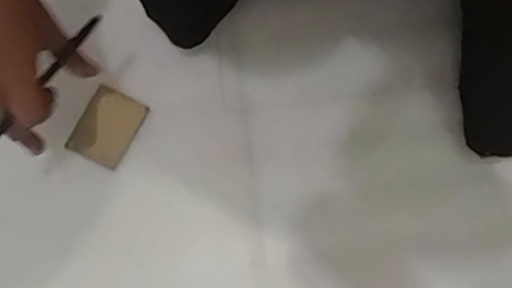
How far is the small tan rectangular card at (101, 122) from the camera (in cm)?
51.2
